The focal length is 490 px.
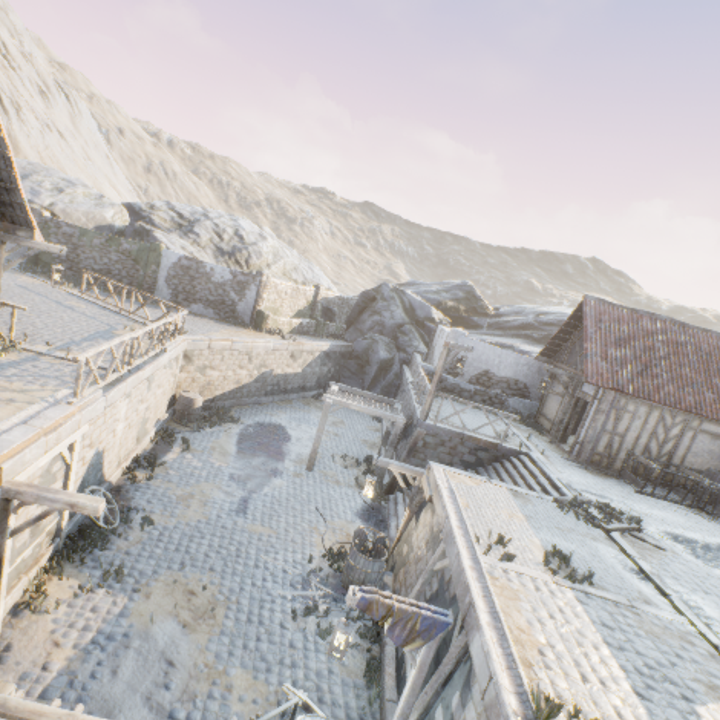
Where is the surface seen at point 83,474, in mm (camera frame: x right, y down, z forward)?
(-6579, 2721, 11035)

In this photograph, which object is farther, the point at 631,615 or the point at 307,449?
the point at 307,449

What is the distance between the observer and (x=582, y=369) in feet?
65.5

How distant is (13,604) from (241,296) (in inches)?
846

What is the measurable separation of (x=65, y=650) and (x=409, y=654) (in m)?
5.96

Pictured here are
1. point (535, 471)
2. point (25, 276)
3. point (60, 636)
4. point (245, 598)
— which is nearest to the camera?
point (60, 636)

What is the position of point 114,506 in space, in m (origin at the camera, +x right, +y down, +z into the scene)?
(-6.38, 3.80, 12.00)

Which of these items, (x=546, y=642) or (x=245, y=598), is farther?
(x=245, y=598)

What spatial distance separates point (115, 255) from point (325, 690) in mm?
25370

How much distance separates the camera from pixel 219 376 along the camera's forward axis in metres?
22.5

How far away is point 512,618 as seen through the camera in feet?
23.5

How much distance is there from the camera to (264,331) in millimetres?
27765

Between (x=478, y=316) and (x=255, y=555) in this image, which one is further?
(x=478, y=316)

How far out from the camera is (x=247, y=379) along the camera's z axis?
2434 centimetres

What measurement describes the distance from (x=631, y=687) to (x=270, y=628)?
664 centimetres

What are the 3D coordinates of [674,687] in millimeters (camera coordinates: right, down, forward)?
(4346, 4550, 6706)

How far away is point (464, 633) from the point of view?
7.24m

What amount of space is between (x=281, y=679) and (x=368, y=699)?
1679 mm

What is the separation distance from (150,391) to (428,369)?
13608mm

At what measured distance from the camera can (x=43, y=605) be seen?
8.60m

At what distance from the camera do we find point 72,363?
12.8m

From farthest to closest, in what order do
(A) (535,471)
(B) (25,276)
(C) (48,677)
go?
(B) (25,276) → (A) (535,471) → (C) (48,677)

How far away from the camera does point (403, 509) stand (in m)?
17.0
